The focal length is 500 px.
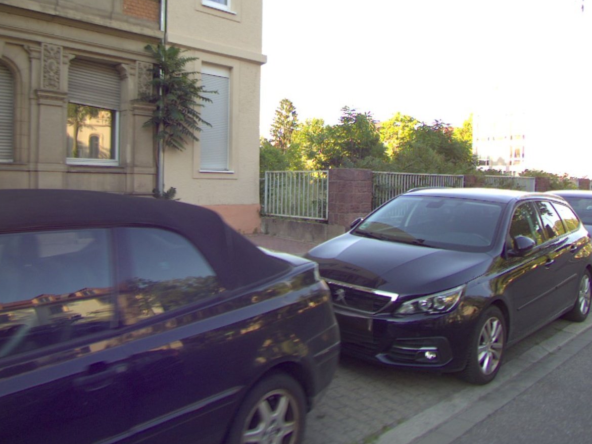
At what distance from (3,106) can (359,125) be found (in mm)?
28101

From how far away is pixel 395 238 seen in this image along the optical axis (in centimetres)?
487

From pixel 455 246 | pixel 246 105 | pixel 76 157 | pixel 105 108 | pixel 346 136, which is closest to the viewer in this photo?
pixel 455 246

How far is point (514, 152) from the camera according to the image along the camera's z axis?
80.2 meters

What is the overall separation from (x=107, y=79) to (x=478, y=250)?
843cm

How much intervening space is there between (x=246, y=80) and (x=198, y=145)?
2169 millimetres

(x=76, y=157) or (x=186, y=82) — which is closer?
(x=76, y=157)

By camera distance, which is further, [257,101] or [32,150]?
[257,101]

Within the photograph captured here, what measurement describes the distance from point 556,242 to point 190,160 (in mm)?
7703

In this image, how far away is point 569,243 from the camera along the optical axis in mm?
5693

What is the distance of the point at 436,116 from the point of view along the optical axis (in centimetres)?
3518

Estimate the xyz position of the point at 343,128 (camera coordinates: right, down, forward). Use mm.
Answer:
(3142, -6136, 34457)

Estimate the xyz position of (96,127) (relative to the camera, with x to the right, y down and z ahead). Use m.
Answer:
(-4.34, -1.97, 10.34)

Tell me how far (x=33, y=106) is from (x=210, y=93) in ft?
13.6

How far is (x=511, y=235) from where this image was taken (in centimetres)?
578

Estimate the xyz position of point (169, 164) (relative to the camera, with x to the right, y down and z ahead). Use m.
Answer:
(-2.77, -1.22, 10.76)

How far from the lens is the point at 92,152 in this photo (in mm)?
10304

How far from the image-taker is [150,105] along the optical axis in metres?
10.2

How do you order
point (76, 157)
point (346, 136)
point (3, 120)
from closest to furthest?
point (3, 120) < point (76, 157) < point (346, 136)

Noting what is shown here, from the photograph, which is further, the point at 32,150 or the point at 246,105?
the point at 246,105

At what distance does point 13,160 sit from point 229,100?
17.1 ft

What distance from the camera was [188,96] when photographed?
35.7 feet

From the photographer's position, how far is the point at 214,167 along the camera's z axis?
11814 millimetres
